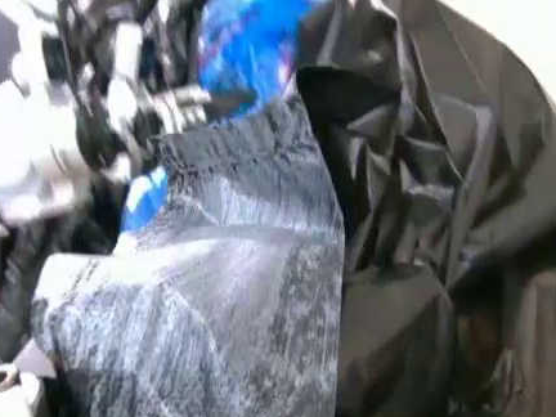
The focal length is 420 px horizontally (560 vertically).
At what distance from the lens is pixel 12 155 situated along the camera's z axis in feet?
1.671

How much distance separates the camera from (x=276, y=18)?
84.2 cm

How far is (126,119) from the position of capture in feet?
1.607

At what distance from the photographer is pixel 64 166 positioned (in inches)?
20.42

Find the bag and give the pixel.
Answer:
(255,305)

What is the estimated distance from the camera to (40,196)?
53.1 centimetres

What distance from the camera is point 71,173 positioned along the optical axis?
1.716 ft

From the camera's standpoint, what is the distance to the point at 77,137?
506mm

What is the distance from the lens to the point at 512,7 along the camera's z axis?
55.4 cm
